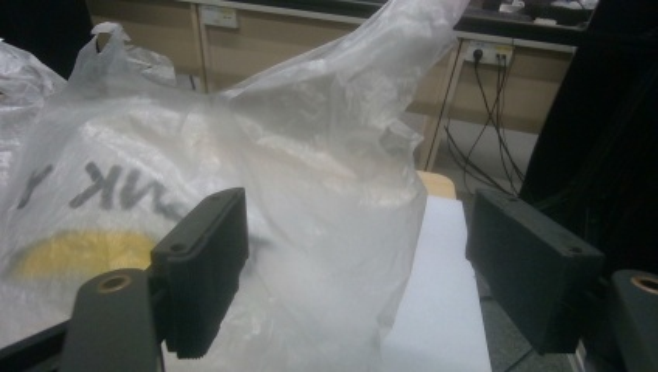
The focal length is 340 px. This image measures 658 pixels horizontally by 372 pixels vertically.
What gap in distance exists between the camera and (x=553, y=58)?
1326 mm

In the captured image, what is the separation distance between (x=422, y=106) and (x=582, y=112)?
68.2cm

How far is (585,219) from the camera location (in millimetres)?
1096

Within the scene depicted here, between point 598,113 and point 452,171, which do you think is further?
point 452,171

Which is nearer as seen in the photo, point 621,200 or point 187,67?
point 621,200

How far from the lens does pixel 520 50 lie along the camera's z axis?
4.389ft

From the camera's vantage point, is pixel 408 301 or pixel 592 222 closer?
pixel 408 301

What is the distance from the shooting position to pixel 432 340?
0.870 feet

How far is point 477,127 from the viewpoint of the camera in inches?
63.60

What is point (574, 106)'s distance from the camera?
41.40 inches

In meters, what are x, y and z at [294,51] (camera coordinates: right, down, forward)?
(-0.164, -0.638, 1.598)

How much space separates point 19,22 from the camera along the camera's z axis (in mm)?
1051

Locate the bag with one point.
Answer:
[256,192]

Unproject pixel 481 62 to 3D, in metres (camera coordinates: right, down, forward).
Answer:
(0.640, -0.516, 1.401)

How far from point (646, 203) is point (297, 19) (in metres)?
1.435

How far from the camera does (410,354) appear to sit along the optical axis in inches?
9.98

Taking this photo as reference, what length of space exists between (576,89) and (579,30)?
20.2 centimetres

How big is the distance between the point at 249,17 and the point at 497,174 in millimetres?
1435
